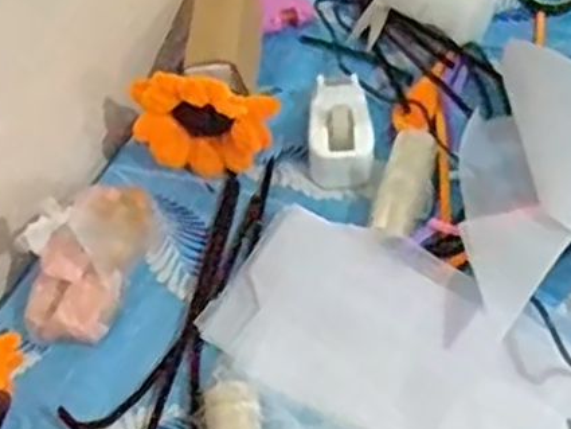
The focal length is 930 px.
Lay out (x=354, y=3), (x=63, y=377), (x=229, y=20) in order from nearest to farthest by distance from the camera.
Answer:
(x=63, y=377)
(x=229, y=20)
(x=354, y=3)

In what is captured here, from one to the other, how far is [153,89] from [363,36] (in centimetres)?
24.3

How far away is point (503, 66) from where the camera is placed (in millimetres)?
839

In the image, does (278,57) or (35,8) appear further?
(278,57)

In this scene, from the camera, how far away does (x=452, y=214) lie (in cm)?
74.9

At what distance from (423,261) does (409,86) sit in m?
0.21

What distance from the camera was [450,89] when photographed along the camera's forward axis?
838mm

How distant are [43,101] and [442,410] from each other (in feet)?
1.28

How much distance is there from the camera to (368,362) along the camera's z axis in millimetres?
686

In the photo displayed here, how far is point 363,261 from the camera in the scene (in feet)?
2.33

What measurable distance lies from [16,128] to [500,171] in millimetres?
388

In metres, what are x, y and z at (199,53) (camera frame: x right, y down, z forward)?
(-0.073, -0.137, 0.790)

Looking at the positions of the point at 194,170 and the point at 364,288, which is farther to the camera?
the point at 194,170

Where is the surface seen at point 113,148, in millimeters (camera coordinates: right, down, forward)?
(-157, -60, 843)

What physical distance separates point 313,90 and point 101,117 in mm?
189

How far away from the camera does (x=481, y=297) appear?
68.8cm

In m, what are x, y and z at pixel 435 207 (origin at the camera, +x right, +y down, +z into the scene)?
(0.122, -0.005, 0.754)

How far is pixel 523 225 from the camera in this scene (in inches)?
27.64

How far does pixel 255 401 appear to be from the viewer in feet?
2.09

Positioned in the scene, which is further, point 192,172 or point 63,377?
point 192,172

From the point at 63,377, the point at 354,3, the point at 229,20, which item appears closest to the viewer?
the point at 63,377

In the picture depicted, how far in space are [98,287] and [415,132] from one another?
0.30 m

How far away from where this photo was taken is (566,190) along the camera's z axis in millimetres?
706
